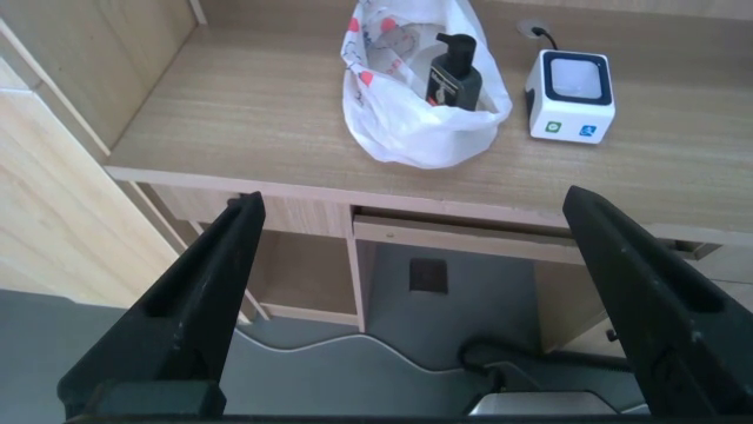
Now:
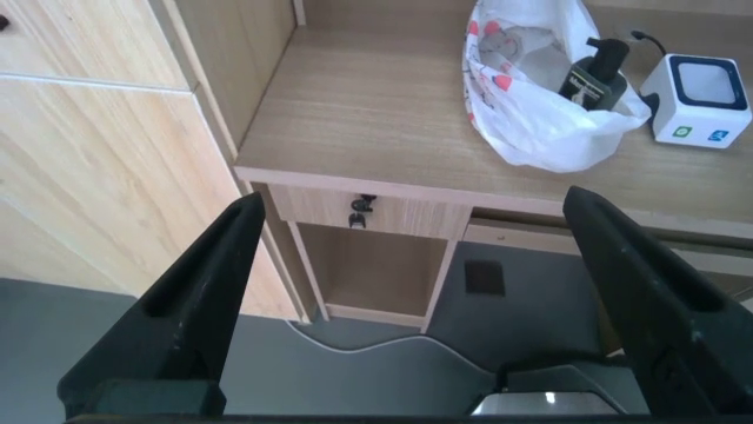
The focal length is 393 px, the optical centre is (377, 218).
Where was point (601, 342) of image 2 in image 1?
[540, 339]
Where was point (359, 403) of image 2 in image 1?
[294, 402]
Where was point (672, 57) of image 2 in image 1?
[546, 52]
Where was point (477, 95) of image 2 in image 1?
[350, 92]
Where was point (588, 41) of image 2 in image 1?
[439, 37]
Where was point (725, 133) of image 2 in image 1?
[593, 128]
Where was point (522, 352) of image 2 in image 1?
[461, 350]
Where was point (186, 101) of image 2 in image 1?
[31, 100]
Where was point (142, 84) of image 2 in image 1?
out of view
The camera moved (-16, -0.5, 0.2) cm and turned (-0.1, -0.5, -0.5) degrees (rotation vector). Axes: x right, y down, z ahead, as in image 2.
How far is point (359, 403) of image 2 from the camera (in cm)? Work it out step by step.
In image 1: (294, 402)
Lens distortion: small
With the camera's turn undone = (294, 402) rotated by (0.1, 0.5, 0.5) degrees = (296, 400)
Parallax in x = 296 − 359 = -63 px
Pixels from centre = 296 − 377 = -81 px
Depth = (focal length × move right − pixels from centre × move ahead) / parallax = (393 × (-16) − (-81) × 0.2) / (-63) = (-6288 − (-16.2)) / (-63) = -6271.8 / (-63) = 99.6 cm
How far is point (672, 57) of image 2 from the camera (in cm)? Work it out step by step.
In image 1: (546, 52)
Lens distortion: small
With the camera's turn undone = (546, 52) rotated by (0.1, 0.5, 0.5) degrees = (552, 52)
Parallax in x = 552 − 672 = -120 px
Pixels from centre = 552 − 377 = 175 px
Depth = (focal length × move right − pixels from centre × move ahead) / parallax = (393 × (-16) − 175 × 0.2) / (-120) = (-6288 − 35) / (-120) = -6323 / (-120) = 52.7 cm
